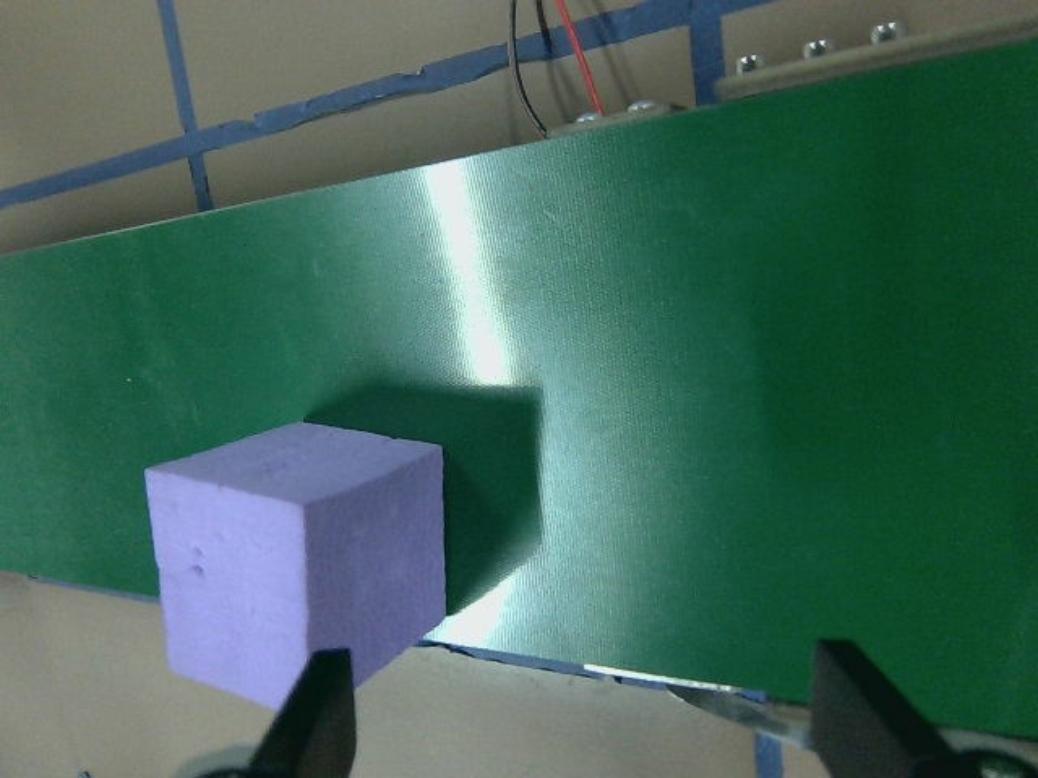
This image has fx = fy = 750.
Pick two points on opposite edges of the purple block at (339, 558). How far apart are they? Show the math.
Actual size ≈ 8.1 cm
Edge pixels: (161, 581), (441, 546)
Apparent size = sqrt((441 - 161)^2 + (581 - 546)^2) = 282 px
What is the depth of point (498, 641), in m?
0.235
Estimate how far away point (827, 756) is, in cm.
13.9
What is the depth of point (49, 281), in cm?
30.1
